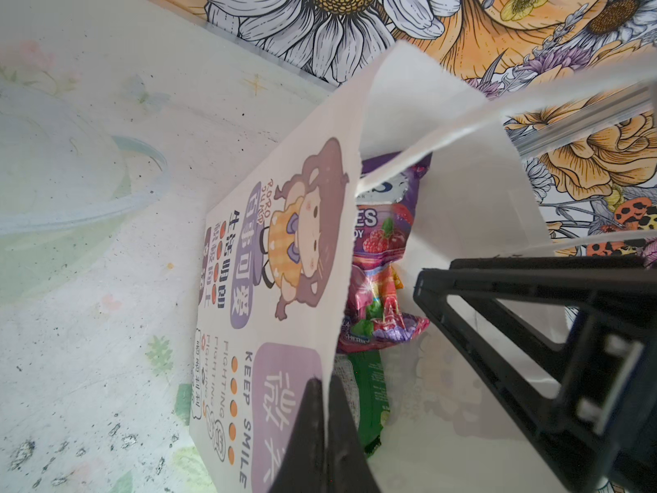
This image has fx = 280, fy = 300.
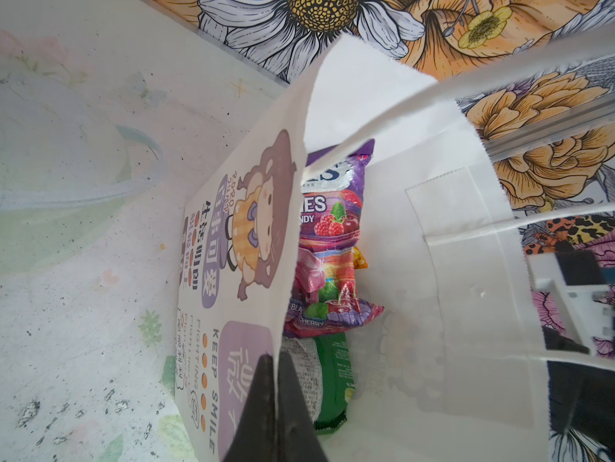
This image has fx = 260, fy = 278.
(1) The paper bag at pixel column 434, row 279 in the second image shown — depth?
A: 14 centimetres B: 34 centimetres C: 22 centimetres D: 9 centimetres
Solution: C
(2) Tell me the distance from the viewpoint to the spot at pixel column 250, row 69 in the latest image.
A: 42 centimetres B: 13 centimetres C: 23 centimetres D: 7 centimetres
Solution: A
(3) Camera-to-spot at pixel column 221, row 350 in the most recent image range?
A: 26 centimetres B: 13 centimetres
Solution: B
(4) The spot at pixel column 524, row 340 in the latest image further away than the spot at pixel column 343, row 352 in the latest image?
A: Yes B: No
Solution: B
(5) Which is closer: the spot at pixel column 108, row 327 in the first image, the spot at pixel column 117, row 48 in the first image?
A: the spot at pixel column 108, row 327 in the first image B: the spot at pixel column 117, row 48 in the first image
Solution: A
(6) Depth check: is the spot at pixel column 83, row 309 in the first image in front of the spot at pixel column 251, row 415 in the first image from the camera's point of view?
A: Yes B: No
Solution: B
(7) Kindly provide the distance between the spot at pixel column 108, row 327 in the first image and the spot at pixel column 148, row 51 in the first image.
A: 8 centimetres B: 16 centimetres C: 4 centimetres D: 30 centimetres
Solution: D
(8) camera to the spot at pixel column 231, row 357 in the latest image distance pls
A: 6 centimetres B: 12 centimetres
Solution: B
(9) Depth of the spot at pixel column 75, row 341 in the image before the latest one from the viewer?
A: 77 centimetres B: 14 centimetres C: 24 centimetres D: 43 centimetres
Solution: C
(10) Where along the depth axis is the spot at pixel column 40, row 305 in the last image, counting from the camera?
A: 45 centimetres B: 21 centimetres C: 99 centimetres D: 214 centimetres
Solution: B
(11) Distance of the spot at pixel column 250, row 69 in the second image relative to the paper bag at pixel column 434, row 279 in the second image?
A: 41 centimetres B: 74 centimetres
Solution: A
